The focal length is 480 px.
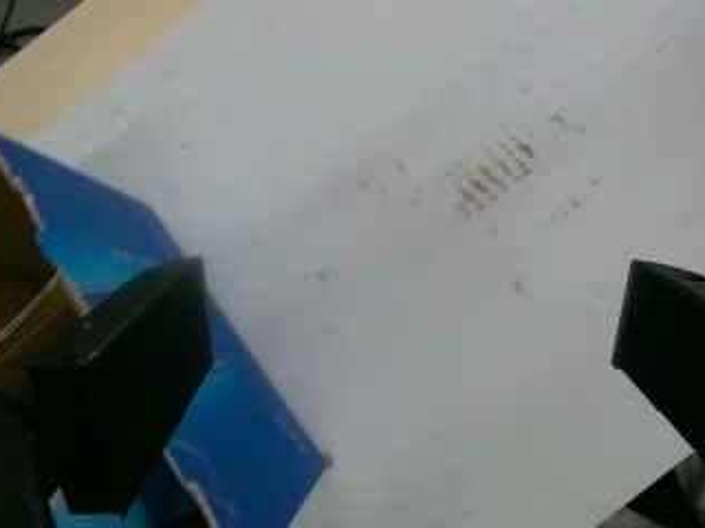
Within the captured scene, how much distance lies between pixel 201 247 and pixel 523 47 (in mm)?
293

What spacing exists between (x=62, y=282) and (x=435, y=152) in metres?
0.260

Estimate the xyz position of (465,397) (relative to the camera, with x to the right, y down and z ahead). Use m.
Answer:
(0.082, 0.096, 0.341)

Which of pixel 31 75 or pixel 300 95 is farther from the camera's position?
pixel 31 75

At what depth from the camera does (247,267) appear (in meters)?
0.369

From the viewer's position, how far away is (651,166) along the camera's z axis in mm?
344

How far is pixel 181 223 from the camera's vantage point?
379 millimetres

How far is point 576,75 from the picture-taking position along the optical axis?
1.171 ft

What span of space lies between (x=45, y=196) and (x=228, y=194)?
0.497ft

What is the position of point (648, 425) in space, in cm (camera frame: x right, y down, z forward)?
(20.7, 11.3, 32.6)

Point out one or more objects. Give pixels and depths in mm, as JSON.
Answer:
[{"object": "blue box", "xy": [239, 438], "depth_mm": 260}]

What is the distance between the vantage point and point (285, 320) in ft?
1.186

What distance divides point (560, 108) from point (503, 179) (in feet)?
0.229

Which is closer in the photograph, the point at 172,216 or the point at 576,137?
the point at 576,137

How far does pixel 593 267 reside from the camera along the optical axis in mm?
341

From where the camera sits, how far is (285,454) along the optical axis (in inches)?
11.69

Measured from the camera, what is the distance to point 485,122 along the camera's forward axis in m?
0.361

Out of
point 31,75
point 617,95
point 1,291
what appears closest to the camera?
point 1,291
